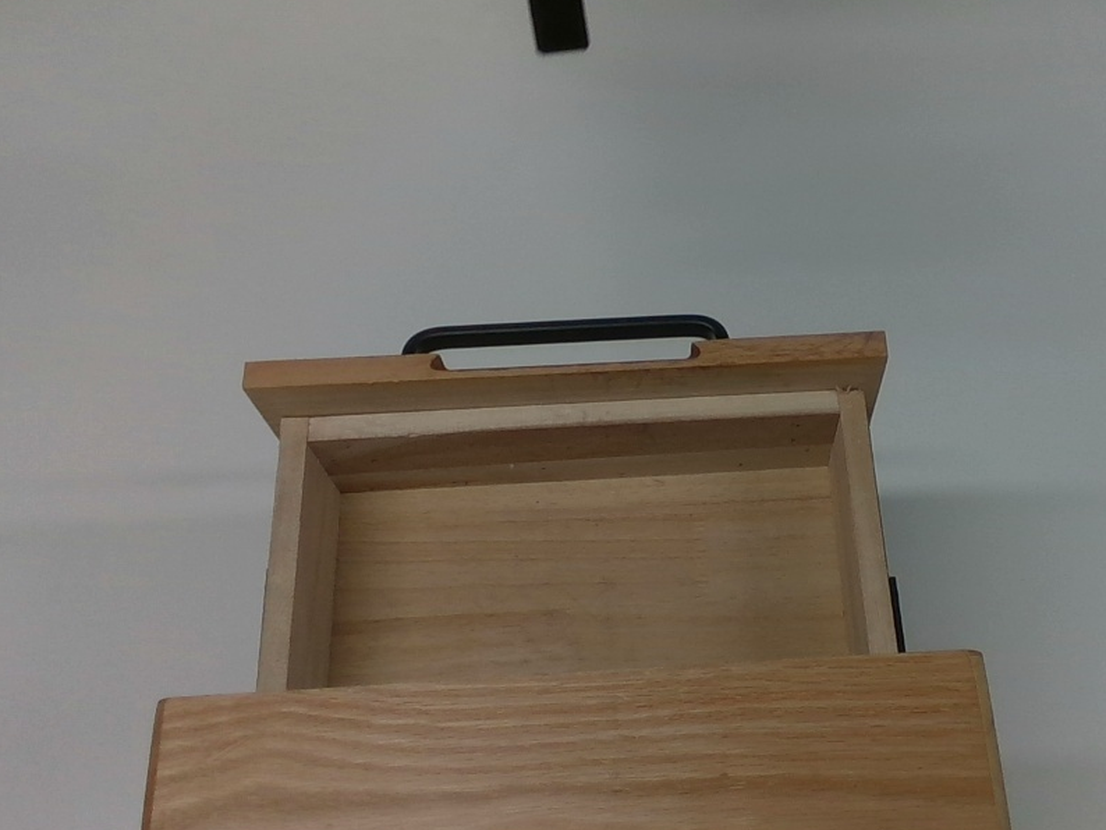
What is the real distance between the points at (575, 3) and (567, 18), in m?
0.009
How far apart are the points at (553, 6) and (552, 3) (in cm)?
0.1
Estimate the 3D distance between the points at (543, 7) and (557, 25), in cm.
0.9
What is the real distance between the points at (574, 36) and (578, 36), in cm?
0.6
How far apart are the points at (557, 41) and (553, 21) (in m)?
0.008
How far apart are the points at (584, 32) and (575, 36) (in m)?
0.006
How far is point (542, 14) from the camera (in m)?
0.49
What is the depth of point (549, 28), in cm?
49.1
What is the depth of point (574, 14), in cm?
49.5
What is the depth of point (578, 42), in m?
0.50
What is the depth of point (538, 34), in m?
0.50
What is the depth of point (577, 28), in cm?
49.8
